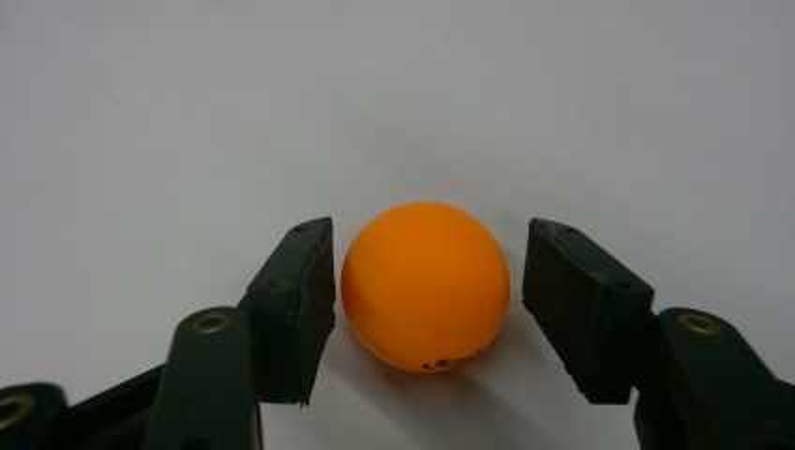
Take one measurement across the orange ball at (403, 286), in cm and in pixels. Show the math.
True size ≈ 3.4 cm
Edge pixels: (342, 286), (509, 286)
Apparent size = 509 − 342 = 167 px
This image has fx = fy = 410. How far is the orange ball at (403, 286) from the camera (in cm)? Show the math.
Distance from the camera = focal length × true size ÷ apparent size = 410 × 3.4 ÷ 167 = 8.3 cm
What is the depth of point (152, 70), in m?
0.156
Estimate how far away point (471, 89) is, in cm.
15.0
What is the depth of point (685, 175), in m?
0.133
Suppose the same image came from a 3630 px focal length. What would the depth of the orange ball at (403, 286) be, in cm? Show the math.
Distance from the camera = focal length × true size ÷ apparent size = 3630 × 3.4 ÷ 167 = 73.9 cm
